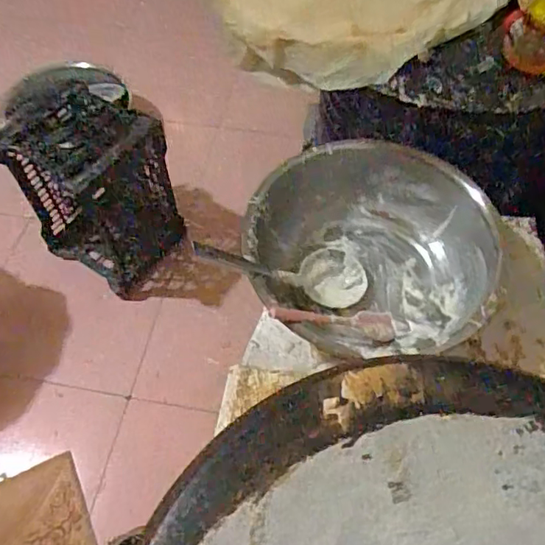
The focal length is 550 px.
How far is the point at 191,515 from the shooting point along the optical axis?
18.01 inches

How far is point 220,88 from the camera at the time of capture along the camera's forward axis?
57.38 inches

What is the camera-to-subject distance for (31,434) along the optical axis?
138.7 centimetres

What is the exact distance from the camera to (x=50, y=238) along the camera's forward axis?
1.604 meters

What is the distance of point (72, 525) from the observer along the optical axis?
4.081 feet

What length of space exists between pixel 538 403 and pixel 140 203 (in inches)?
49.16

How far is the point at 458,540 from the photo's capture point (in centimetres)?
43.5

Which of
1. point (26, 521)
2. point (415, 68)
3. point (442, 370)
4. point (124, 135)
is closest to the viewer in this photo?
point (442, 370)

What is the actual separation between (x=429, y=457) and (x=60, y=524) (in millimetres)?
1073

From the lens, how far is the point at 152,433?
136.7cm

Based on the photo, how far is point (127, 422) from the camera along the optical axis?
4.552 ft

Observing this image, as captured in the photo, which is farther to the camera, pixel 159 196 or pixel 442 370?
pixel 159 196

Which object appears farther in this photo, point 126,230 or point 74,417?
point 126,230

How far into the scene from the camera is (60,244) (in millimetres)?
1612

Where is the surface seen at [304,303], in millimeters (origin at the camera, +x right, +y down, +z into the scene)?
(50, 47, 845)

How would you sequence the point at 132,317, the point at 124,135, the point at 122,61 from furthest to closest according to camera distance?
the point at 122,61 > the point at 132,317 > the point at 124,135

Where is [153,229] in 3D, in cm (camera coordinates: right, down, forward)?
(-34.5, -12.5, 158.3)

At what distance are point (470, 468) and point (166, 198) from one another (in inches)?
47.93

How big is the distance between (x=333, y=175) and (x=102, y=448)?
910mm

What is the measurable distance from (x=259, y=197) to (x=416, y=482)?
1.726 feet

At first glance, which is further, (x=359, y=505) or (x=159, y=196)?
(x=159, y=196)

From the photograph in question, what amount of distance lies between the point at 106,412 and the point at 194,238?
0.535 meters

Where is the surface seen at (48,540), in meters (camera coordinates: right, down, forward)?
(-0.501, 0.600, 1.219)
